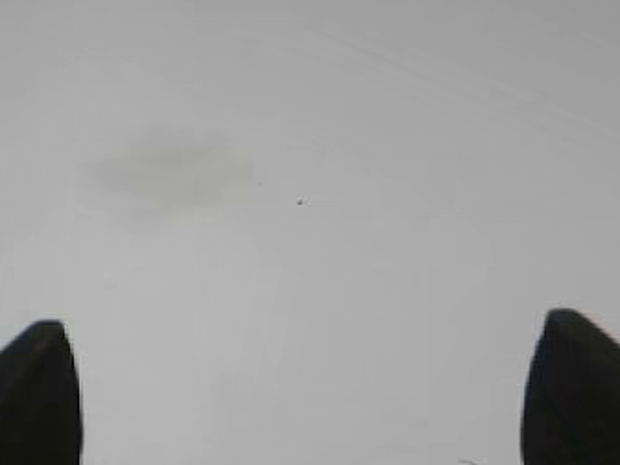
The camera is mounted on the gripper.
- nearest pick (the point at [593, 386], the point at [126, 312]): the point at [593, 386]
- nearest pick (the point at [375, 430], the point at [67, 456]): the point at [67, 456]
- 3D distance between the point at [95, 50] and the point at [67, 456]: 30 cm
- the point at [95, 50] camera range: 39 cm
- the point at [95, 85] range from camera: 39 cm
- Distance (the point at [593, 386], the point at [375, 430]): 23 cm
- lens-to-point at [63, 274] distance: 36 cm
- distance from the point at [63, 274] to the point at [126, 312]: 3 cm
